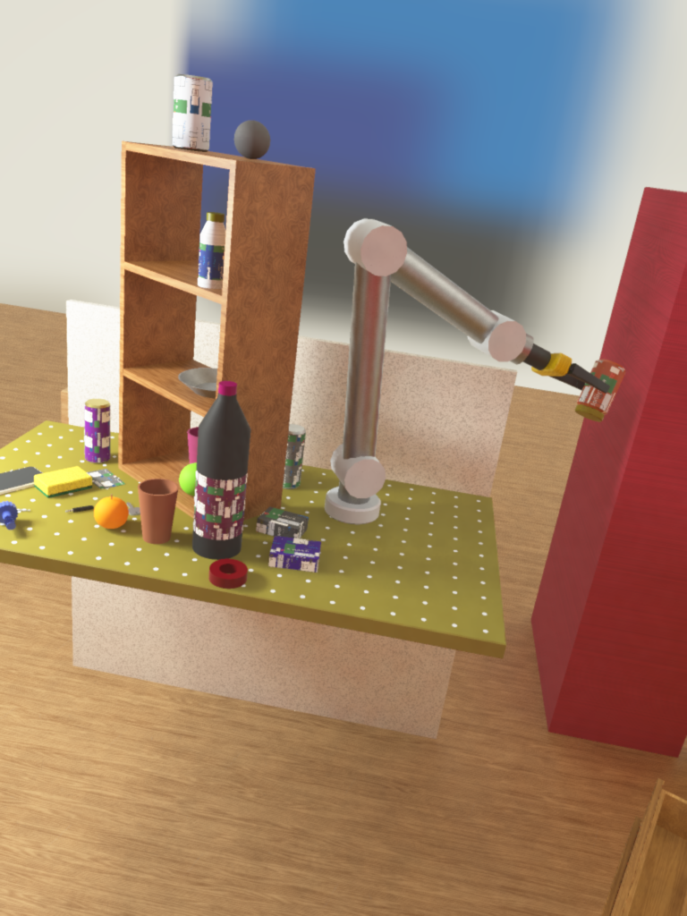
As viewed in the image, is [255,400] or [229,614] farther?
[229,614]

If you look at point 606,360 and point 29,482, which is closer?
point 29,482

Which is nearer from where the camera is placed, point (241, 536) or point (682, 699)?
point (241, 536)

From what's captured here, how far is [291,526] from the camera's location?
140.5 centimetres

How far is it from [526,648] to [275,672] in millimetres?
956

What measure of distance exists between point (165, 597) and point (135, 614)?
0.113 meters

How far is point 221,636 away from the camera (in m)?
2.130

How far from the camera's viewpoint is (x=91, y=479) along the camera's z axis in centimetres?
150.1

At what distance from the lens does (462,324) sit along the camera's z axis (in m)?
1.476

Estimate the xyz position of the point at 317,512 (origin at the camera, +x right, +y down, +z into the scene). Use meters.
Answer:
(-0.054, 0.111, 1.536)

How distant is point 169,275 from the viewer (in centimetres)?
136.5

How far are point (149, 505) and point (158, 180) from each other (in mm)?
625

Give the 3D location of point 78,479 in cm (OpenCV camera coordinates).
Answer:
(-52.5, 4.3, 148.0)

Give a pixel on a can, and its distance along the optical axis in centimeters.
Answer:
(191, 113), 132.7 centimeters

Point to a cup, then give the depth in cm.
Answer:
(157, 509), 130.6 cm

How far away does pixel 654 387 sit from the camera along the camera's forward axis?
1820 mm

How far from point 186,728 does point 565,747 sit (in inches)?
43.14

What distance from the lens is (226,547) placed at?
1.315 metres

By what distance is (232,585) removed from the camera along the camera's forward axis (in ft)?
4.061
